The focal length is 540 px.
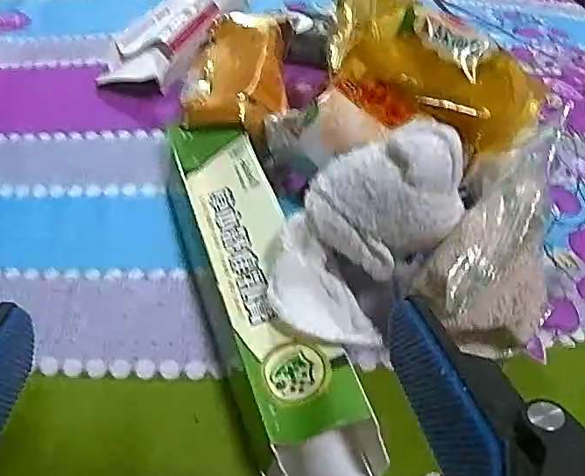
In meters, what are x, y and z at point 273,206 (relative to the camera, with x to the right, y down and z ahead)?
(-0.007, -0.012, 0.198)

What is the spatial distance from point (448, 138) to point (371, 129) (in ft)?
0.176

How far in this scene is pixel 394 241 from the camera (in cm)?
17.7

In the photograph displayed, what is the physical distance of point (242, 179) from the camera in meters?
0.210

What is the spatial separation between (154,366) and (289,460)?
0.210 feet

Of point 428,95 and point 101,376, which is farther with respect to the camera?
point 428,95

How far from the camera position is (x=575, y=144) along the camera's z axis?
1.016ft

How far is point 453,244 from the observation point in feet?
0.567

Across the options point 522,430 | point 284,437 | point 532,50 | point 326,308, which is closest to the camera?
point 522,430

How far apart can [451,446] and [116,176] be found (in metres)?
0.209

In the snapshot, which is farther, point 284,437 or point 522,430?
point 284,437

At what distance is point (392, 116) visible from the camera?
22.7cm

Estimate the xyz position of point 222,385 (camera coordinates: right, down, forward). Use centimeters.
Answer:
(-2.4, 5.3, 18.8)

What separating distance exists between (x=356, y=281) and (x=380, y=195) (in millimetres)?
35

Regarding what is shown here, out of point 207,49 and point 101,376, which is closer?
point 101,376

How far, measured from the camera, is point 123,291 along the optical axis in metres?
0.208

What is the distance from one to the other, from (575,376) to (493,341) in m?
0.051

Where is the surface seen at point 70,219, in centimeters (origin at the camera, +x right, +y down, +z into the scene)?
(-10.0, -0.7, 23.0)

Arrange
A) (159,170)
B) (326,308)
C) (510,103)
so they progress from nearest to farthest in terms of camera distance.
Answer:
(326,308), (510,103), (159,170)

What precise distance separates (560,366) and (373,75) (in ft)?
0.495

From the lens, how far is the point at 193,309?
0.208 m

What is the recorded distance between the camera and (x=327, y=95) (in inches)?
8.80

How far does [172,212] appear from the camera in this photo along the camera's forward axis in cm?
24.0
